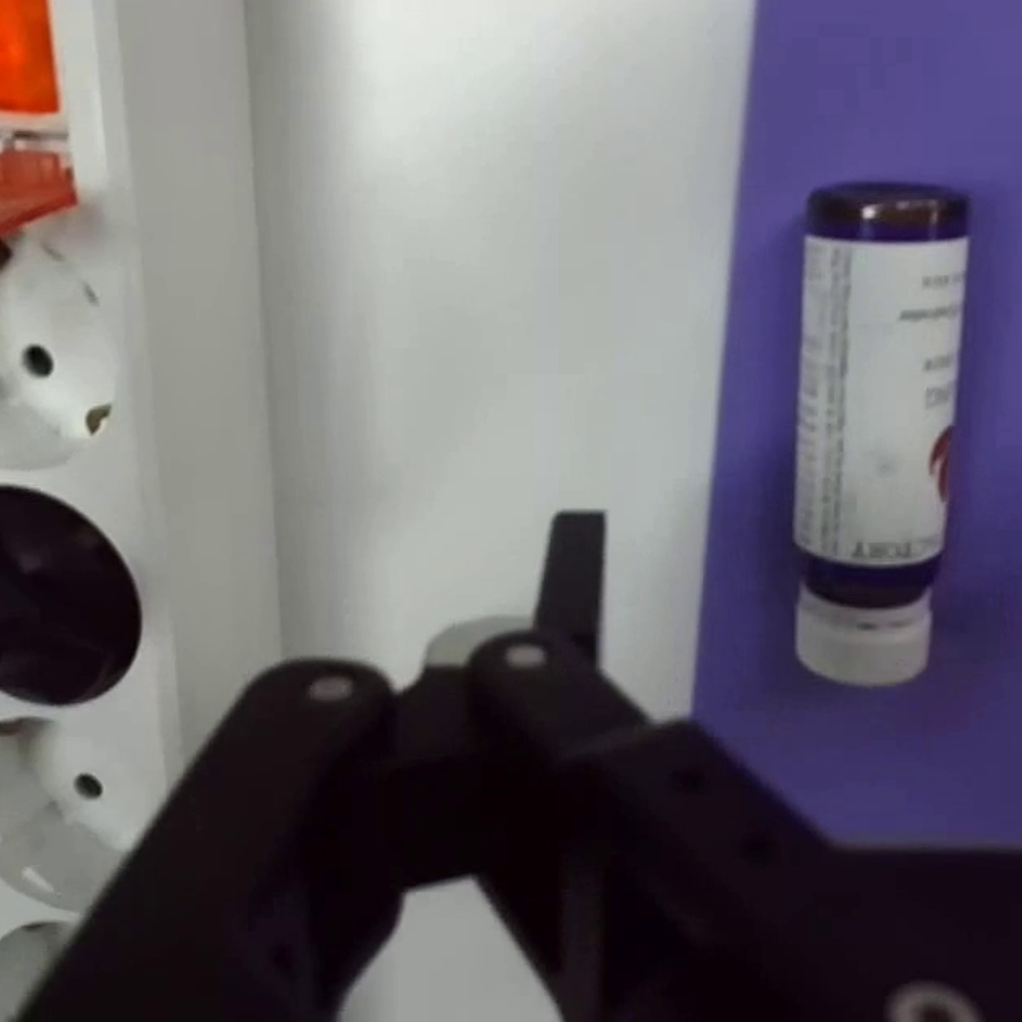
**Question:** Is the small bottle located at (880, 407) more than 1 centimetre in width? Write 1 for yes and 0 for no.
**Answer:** 1

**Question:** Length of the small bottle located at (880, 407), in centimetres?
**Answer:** Roughly 8.5 centimetres.

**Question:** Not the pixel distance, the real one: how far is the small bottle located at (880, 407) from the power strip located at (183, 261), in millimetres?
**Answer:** ~112 millimetres

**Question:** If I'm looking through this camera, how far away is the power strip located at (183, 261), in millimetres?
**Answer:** Roughly 188 millimetres from the viewpoint.

